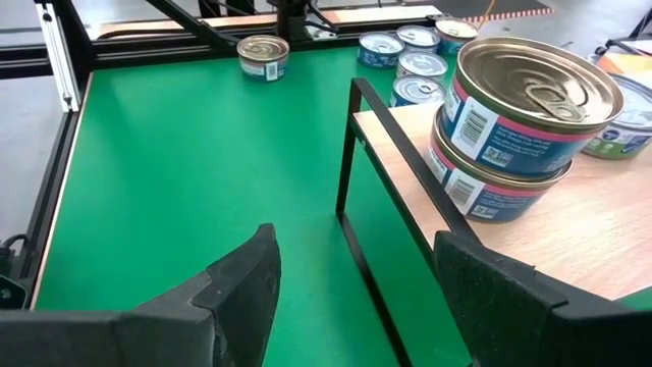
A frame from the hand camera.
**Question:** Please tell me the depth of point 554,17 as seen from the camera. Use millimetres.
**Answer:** 3047 millimetres

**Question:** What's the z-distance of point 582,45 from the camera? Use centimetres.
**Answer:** 269.9 centimetres

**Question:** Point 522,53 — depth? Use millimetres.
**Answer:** 197 millimetres

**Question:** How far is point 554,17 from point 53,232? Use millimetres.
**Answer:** 3939 millimetres

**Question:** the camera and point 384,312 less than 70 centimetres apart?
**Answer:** yes

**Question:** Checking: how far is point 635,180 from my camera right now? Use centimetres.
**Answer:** 24.8 centimetres

